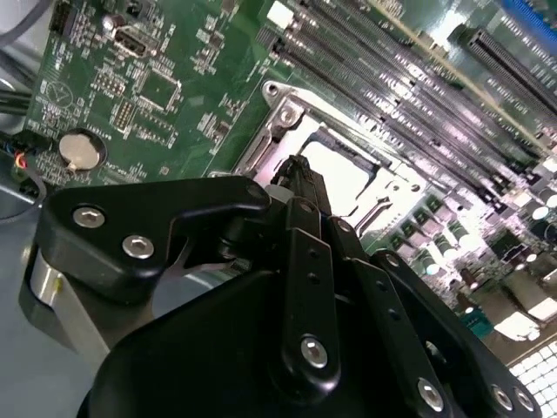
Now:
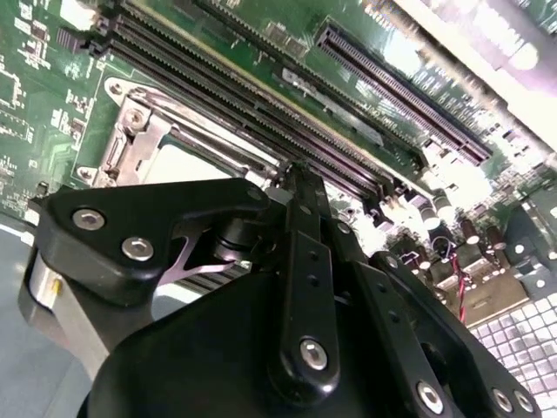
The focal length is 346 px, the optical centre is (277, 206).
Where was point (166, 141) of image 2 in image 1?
[312, 139]
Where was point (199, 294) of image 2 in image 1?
hidden
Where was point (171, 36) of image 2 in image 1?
[334, 42]
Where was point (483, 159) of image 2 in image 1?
out of view
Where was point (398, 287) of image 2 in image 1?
on the gripper
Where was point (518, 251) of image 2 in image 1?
out of view
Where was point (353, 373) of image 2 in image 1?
on the gripper
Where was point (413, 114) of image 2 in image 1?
[541, 104]
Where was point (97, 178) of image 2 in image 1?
hidden
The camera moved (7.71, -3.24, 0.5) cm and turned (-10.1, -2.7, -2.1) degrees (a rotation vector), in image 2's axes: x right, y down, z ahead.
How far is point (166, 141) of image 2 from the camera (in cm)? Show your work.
Match in image 1: (312, 139)
Lens distortion: small
Corrected for the turn = (312, 139) rotated by (10.1, 2.7, 2.1) degrees = (335, 74)
Shift in x = 335 - 166 = 169 px
Pixels from centre = 335 - 277 = 58 px
Depth = (focal length × move right - pixels from centre × move ahead) / shift = (346 × 7.71 - 58 × 0.5) / 169 = (2667.66 - 29) / 169 = 2638.66 / 169 = 15.6 cm
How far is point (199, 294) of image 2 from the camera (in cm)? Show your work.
Match in image 1: hidden, so can't triangulate
Estimated depth ≈ 24.0 cm
